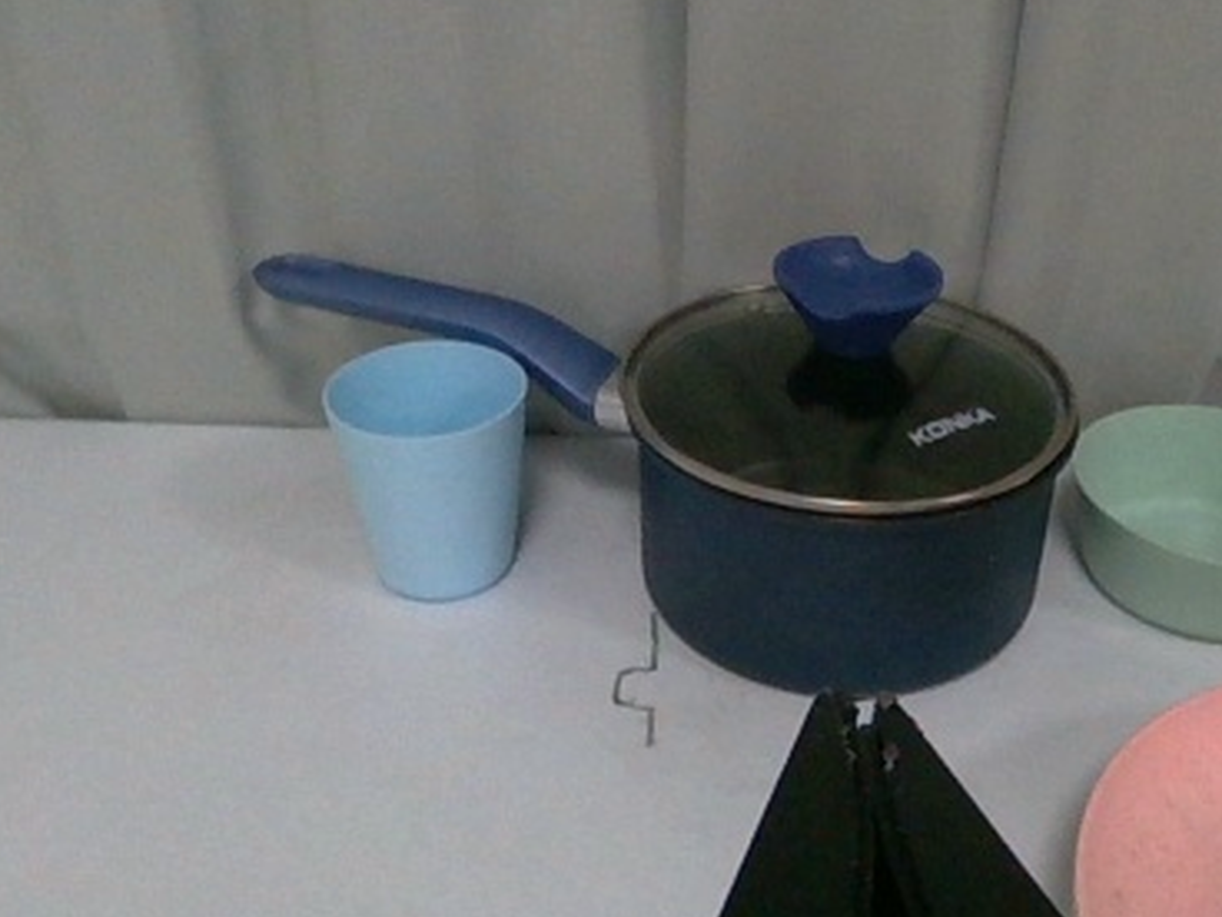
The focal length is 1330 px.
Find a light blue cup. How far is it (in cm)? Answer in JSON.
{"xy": [426, 496], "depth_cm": 49.6}
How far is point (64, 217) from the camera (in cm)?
55.8
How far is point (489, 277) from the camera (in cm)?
57.7
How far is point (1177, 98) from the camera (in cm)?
51.7
